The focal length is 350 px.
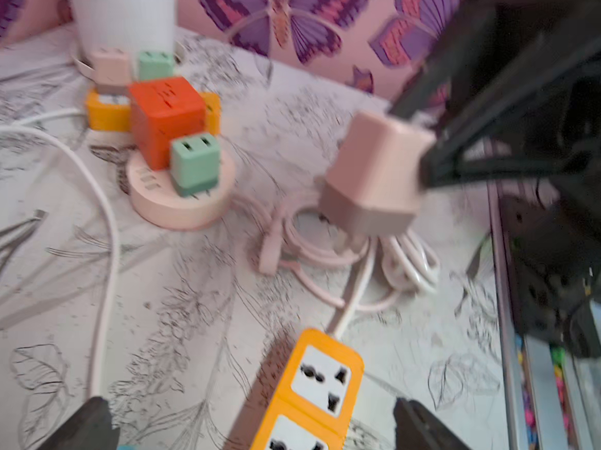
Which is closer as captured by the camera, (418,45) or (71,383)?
(71,383)

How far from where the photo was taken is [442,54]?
0.150m

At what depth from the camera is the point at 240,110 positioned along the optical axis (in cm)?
47.3

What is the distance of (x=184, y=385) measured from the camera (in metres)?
0.233

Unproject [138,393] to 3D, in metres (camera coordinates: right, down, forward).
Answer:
(-0.110, 0.107, 0.222)

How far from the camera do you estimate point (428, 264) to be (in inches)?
12.81

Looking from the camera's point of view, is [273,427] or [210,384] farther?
[210,384]

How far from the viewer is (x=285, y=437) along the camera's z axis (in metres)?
0.203

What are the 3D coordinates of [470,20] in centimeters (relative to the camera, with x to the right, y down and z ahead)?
(6.9, -7.9, 15.2)

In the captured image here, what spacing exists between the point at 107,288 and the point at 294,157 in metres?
0.258

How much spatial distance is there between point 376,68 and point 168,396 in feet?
1.860

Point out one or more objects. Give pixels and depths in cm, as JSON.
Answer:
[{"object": "orange power strip", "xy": [304, 432], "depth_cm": 20.7}]

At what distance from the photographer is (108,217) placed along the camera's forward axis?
30.1 centimetres

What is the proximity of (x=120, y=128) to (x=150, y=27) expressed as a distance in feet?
0.470

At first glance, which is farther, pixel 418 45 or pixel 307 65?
pixel 307 65

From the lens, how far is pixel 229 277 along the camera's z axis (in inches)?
11.78

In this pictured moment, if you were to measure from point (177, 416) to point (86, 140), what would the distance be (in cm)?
29.8

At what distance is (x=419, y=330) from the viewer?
0.315 m
